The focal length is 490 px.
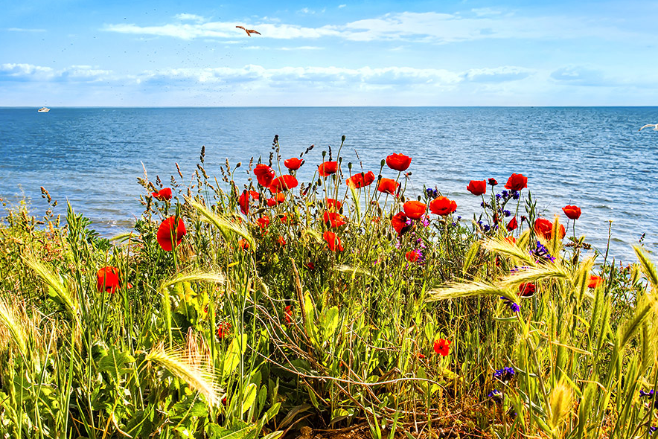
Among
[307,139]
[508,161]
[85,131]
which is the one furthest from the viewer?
[85,131]

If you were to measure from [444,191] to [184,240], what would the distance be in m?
10.8

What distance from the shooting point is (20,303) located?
6.12 ft

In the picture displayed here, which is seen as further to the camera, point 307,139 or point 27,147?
point 307,139

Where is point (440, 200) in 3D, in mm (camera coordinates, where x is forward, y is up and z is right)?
(2461, 95, 561)

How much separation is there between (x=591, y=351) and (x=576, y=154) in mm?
26412

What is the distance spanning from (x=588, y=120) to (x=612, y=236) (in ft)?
256

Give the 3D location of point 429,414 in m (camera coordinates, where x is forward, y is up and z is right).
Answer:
(1.50, -0.60, 0.31)

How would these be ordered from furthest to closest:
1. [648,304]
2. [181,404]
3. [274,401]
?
[274,401] > [181,404] > [648,304]

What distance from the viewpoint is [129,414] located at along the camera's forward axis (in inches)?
54.5

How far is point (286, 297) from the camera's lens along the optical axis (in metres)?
2.32

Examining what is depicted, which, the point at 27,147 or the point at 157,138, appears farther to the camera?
the point at 157,138

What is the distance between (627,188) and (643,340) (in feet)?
48.4

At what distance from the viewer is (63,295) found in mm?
1135

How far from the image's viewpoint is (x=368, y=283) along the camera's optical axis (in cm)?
216

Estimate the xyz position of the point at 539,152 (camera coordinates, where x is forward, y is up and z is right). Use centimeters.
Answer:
(2605, 361, 1126)

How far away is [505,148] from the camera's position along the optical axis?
28.7 meters

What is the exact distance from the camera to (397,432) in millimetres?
1799

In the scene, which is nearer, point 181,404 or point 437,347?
point 181,404

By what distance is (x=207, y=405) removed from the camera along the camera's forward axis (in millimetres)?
1368

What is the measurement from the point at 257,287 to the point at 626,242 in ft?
24.6

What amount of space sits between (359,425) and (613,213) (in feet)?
33.4

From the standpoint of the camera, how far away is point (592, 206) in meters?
10.9
